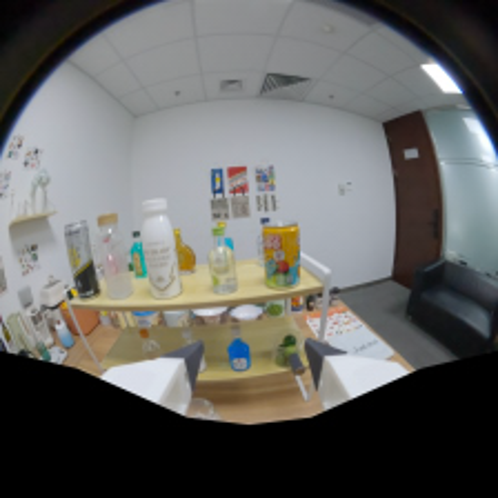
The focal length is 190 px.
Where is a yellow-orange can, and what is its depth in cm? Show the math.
Location: (281, 238)
Opposite edges: (281, 223), (281, 287)
Apparent size = 287 − 223 = 64 px
Real size ≈ 9.2 cm
Depth = focal length × real size / apparent size = 190 × 9.2 / 64 = 27.3 cm
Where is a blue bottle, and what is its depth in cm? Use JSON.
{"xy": [238, 352], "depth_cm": 30.8}
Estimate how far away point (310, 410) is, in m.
0.322
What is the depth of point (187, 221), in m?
2.007
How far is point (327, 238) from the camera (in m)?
2.233
